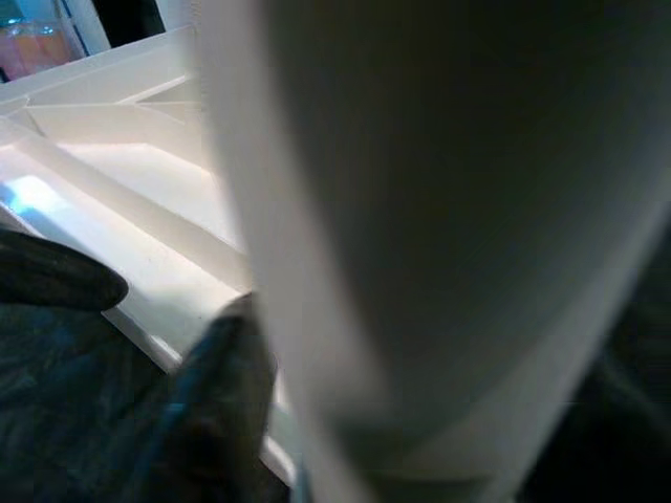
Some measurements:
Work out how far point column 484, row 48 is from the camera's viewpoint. It's roughly 53 mm from the lens.
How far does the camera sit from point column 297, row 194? I'd estimate 60 mm.
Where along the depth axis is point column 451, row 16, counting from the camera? Approximately 50 mm.
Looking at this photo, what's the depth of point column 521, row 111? Roughly 59 mm from the viewpoint.
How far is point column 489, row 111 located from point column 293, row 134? About 27 mm.
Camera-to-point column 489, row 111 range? Close to 58 mm.
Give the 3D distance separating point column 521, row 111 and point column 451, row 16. My estimate is 17 mm.
